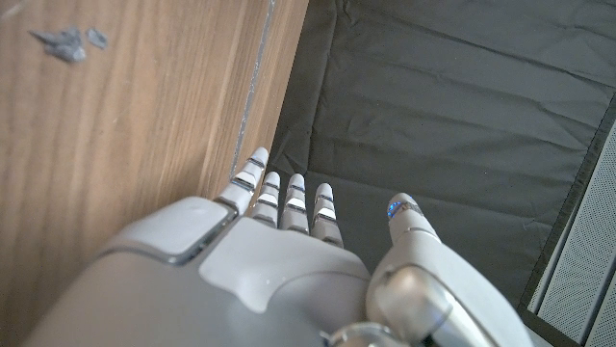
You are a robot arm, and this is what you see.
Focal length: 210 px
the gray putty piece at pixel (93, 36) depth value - 86 mm
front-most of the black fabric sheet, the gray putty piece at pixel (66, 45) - the gray putty piece
